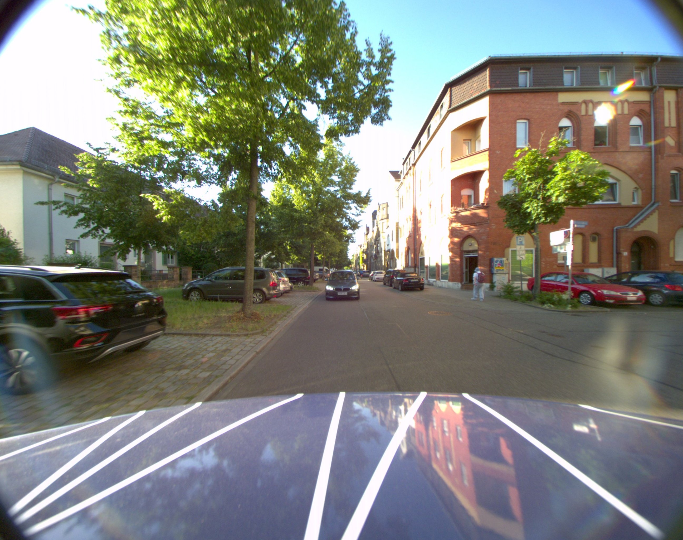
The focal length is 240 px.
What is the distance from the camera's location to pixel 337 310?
32.7 ft

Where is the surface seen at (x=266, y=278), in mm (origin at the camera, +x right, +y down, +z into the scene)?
(-3402, 274, 10735)

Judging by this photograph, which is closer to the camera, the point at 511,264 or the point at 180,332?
the point at 180,332

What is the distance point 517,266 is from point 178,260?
2853 cm

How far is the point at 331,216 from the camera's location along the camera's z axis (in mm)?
17075

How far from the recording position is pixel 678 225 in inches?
602

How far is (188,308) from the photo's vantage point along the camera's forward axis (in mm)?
8821

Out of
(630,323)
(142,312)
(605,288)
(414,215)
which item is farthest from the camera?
(414,215)

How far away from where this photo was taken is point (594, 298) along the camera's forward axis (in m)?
10.0

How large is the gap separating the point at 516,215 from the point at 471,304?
203 inches

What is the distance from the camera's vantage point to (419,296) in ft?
49.0

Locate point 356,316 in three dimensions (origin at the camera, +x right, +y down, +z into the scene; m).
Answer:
(0.47, 1.56, 8.61)

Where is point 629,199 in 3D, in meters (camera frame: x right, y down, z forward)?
(18.71, -4.74, 15.67)

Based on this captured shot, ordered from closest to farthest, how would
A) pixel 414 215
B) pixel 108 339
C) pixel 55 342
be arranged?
pixel 55 342 → pixel 108 339 → pixel 414 215

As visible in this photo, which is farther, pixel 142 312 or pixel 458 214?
pixel 458 214

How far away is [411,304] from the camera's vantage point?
1169cm

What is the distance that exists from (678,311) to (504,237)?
25.3 feet

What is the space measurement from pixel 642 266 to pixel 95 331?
2664 centimetres

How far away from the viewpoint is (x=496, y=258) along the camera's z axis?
51.7 feet

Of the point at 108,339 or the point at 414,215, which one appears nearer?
the point at 108,339

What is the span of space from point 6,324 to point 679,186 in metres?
29.3

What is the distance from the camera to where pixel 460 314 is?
9274 mm

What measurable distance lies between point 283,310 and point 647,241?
76.7 feet
